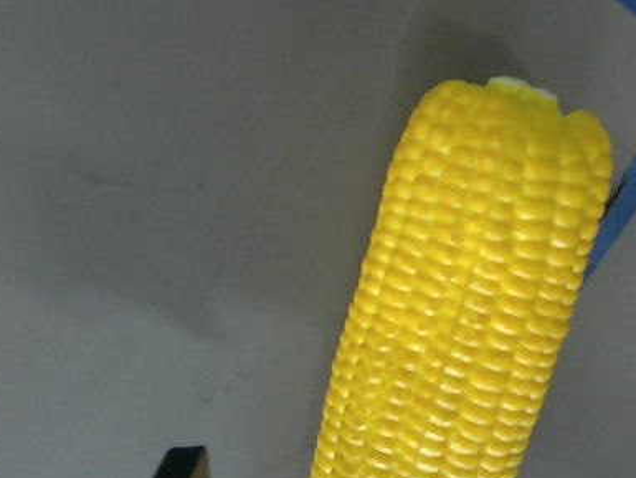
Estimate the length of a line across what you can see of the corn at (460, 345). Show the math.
Actual size ~ 4.8 cm
Edges: (349, 313), (551, 371)
Apparent size = sqrt((551 - 349)**2 + (371 - 313)**2) = 210 px
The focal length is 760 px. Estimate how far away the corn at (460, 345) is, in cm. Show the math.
Distance from the camera = focal length * actual size / apparent size = 760 * 4.8 / 210 = 17.4 cm
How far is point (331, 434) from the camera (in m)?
0.18
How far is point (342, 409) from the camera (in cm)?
18.0
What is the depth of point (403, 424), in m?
0.17
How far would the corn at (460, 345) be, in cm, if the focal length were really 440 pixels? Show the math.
Distance from the camera = focal length * actual size / apparent size = 440 * 4.8 / 210 = 10.1 cm
